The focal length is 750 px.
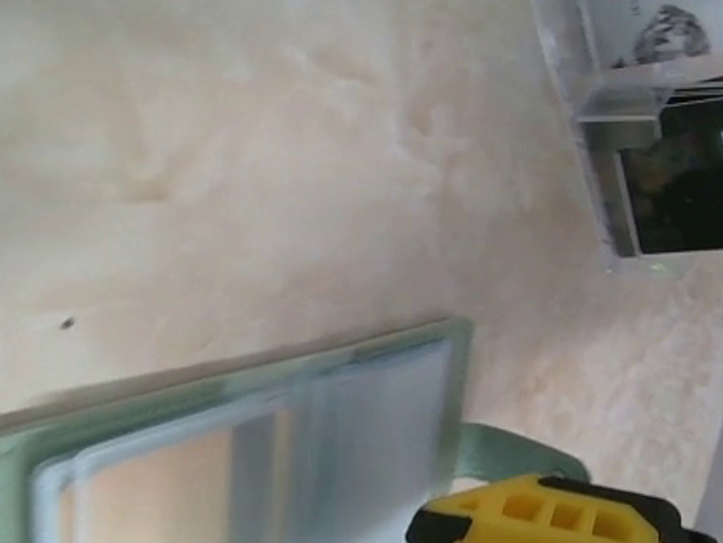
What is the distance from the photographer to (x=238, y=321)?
0.170 metres

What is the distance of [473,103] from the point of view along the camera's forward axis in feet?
0.733

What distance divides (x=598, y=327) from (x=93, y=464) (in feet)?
0.865

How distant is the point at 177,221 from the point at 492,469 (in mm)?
157

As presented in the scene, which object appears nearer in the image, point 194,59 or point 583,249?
point 194,59

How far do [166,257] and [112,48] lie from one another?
40 mm

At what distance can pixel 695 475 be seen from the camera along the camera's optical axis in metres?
0.596

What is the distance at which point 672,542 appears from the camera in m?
0.182

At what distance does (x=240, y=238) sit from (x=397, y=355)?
66 millimetres

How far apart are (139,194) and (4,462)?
0.176ft

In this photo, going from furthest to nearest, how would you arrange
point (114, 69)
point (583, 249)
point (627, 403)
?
point (627, 403)
point (583, 249)
point (114, 69)

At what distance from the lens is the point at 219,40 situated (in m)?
0.150

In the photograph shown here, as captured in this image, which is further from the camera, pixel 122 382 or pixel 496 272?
pixel 496 272

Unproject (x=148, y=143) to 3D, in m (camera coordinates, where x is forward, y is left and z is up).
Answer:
(0.143, 0.040, 0.024)

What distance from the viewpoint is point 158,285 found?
15.1cm

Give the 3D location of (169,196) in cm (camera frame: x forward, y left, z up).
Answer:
(14.9, 3.7, 1.4)

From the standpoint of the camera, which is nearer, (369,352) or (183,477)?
(183,477)

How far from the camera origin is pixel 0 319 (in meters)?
0.128

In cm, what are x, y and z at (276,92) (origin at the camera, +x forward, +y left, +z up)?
(16.4, 1.8, 3.8)

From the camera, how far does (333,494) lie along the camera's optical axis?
19.9 cm

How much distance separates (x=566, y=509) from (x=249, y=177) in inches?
4.73

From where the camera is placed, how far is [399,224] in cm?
20.8

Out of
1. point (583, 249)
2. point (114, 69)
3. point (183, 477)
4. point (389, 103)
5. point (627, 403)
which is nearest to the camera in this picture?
point (114, 69)
